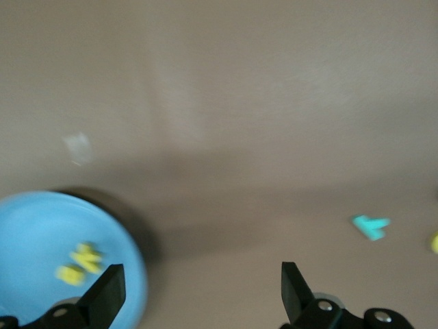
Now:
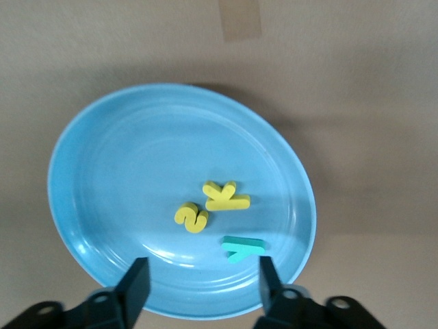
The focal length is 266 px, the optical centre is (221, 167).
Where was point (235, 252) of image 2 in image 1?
hidden
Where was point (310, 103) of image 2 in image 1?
[126, 189]
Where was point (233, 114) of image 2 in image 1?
[78, 203]
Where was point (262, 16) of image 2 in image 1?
[88, 148]
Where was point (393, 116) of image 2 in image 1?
[173, 190]
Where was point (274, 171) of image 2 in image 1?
[112, 233]
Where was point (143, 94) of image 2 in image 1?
[23, 198]
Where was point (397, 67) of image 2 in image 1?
[165, 165]
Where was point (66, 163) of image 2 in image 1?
out of view
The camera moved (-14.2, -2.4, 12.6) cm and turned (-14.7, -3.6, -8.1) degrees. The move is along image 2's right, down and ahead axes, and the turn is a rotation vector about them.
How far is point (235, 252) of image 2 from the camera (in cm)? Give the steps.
Same point in image 1: hidden, so can't triangulate
Depth by eye: about 21.5 cm
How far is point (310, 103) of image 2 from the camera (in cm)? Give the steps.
Same point in image 1: (126, 189)
Lens distortion: small
Without the rotation = (126, 189) rotated by (14.7, 3.6, 8.1) degrees = (146, 108)
Parallax in x = 146 - 310 = -164 px
Pixels from centre = 146 - 221 = -75 px
Depth = (focal length * move right - pixels from centre * move ahead) / parallax = (266 * (-14.2) - (-75) * 12.6) / (-164) = (-3777.2 - (-945)) / (-164) = -2832.2 / (-164) = 17.3 cm
